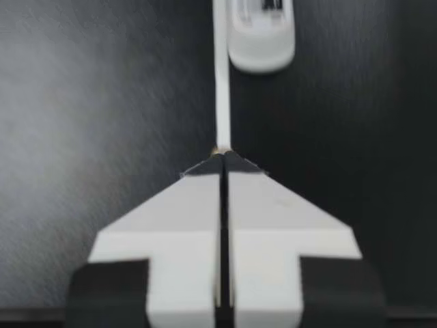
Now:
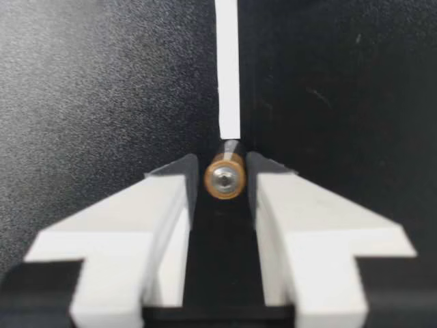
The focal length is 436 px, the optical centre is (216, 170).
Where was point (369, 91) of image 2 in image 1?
[309, 122]
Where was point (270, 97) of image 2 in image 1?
[250, 126]
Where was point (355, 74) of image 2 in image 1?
[300, 112]
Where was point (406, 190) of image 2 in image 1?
[339, 184]
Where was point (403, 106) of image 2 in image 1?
[330, 131]
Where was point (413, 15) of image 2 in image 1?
[330, 79]
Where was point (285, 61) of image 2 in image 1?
[258, 105]
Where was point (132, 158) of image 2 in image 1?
[164, 164]
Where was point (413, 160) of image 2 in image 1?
[341, 164]
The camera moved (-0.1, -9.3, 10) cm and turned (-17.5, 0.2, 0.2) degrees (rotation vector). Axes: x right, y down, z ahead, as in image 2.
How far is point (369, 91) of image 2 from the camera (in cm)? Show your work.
Same point in image 1: (309, 122)
Lens distortion: small
Corrected for the turn = (309, 122) rotated by (17.5, -0.2, -0.2) degrees = (315, -22)
Shift in y = -22 - 91 = -113 px
Pixels from centre = -22 - 170 = -192 px
Depth = (focal length · move down - pixels from centre · move ahead) / shift = (436 · (-9.3) - (-192) · 10) / (-113) = (-4054.8 - (-1920)) / (-113) = -2134.8 / (-113) = 18.9 cm
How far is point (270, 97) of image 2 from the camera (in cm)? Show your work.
Same point in image 1: (250, 126)
Lens distortion: small
Corrected for the turn = (250, 126) rotated by (17.5, -0.2, -0.2) degrees = (251, -18)
Shift in y = -18 - 97 = -115 px
Pixels from centre = -18 - 170 = -188 px
Depth = (focal length · move down - pixels from centre · move ahead) / shift = (436 · (-9.3) - (-188) · 10) / (-115) = (-4054.8 - (-1880)) / (-115) = -2174.8 / (-115) = 18.9 cm
